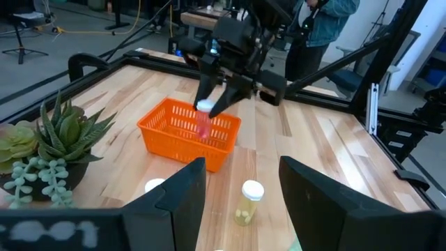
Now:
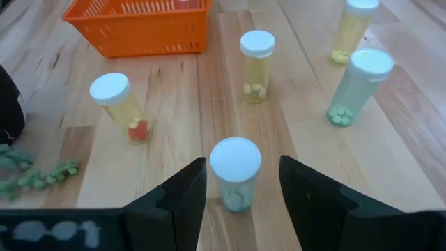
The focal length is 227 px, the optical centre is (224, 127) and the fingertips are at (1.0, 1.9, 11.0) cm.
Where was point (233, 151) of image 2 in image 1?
out of view
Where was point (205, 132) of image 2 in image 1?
[200, 235]
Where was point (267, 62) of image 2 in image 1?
[255, 203]
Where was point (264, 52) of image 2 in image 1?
[255, 198]
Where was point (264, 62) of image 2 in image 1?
[254, 203]
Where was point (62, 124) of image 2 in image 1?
[103, 192]
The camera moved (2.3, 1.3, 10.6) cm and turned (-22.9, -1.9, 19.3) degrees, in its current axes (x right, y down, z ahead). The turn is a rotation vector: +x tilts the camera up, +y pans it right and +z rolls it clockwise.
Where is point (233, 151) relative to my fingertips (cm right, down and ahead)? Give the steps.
In image 1: out of view, so can't triangulate
Depth ≈ 11.7 cm
Right of the camera = (x − centre x) × depth / focal length = (233 − 224) × 11.7 / 227 = 0.5 cm
Down from the camera = (y − centre y) × depth / focal length = (151 − 127) × 11.7 / 227 = 1.2 cm
From the fingertips = (right, down, depth) − fingertips = (0.5, 1.2, 11.7) − (1.0, 1.9, 11.0) = (-0.5, -0.7, 0.7) cm
Between the fingers? maybe
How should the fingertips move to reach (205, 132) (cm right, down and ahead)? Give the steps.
In image 1: (200, 235)
Lens distortion: small
Corrected for the turn = (200, 235) rotated by (22.9, 1.9, -19.3) degrees = (229, 139)
Parallax in x = 229 − 205 = 24 px
Pixels from centre = 229 − 224 = 5 px
Depth = (focal length × move right − pixels from centre × move ahead) / parallax = (227 × 2.3 − 5 × 10.6) / 24 = (522.1 − 53) / 24 = 469.1 / 24 = 19.5 cm
Right of the camera = (x − centre x) × depth / focal length = (205 − 224) × 19.5 / 227 = -1.6 cm
Down from the camera = (y − centre y) × depth / focal length = (132 − 127) × 19.5 / 227 = 0.4 cm
From the fingertips = (right, down, depth) − fingertips = (-1.6, 0.4, 19.5) − (1.0, 1.9, 11.0) = (-2.6, -1.5, 8.5) cm
Between the fingers? no
